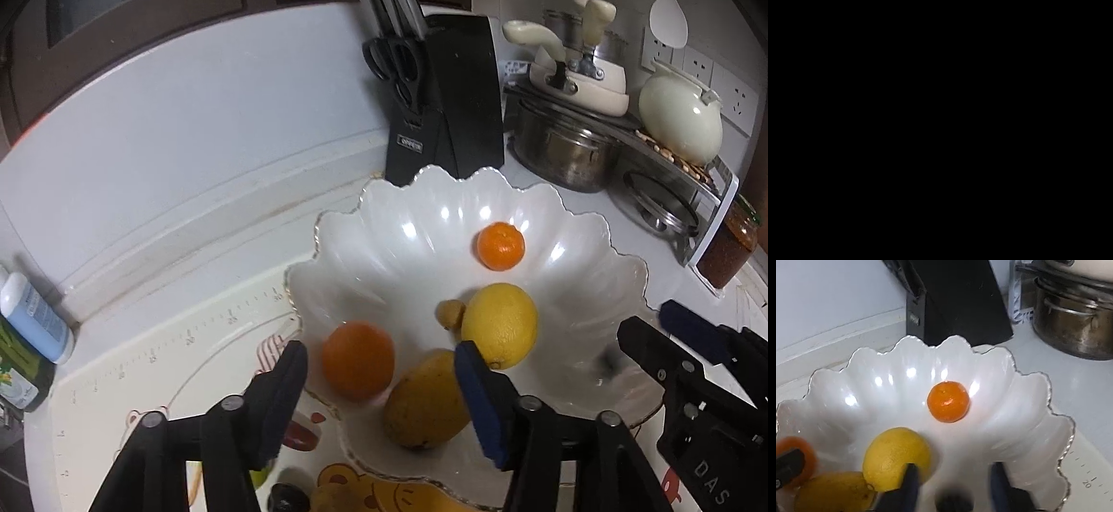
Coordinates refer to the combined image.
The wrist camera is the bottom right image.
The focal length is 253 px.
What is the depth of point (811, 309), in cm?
35.6
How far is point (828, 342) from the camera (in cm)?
39.6
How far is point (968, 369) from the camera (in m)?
0.29
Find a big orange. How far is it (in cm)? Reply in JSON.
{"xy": [810, 458], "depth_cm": 19.4}
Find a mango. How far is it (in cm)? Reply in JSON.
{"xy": [832, 498], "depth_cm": 17.5}
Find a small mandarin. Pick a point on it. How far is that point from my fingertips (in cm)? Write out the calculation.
Where the fingertips would meet: pixel (956, 472), depth: about 12.9 cm
Small mandarin: pixel (949, 402), depth: about 26.3 cm
Forward = object depth - fingertip depth = 26.3 - 12.9 = 13.4 cm
Right of the fingertips: about -0.6 cm
Down from the fingertips: about -3.8 cm
Straight-line distance = sqrt(forward^2 + right^2 + down^2) = sqrt(13.4^2 + (-0.6)^2 + (-3.8)^2) = 13.9 cm
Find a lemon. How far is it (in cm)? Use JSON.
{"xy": [896, 458], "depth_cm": 19.0}
